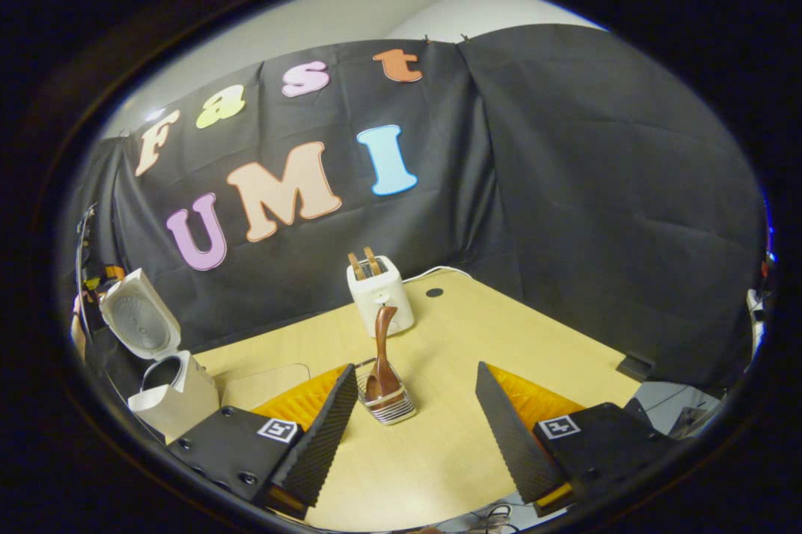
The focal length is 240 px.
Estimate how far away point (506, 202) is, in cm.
90.9
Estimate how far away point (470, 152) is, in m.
0.828
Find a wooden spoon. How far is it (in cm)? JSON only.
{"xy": [382, 348], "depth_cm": 35.5}
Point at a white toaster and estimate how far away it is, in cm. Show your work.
Position in the image: (379, 293)
Edges: (354, 301), (402, 283)
Size in pixels = sqrt((402 - 354)**2 + (301 - 283)**2) = 51 px
Actual size ~ 12.0 cm
Depth = focal length * actual size / size in pixels = 240 * 12.0 / 51 = 56.5 cm
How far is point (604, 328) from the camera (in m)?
0.668
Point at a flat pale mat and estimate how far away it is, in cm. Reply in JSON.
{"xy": [266, 382], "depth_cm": 45.5}
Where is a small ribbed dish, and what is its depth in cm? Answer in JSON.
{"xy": [390, 408], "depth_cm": 31.5}
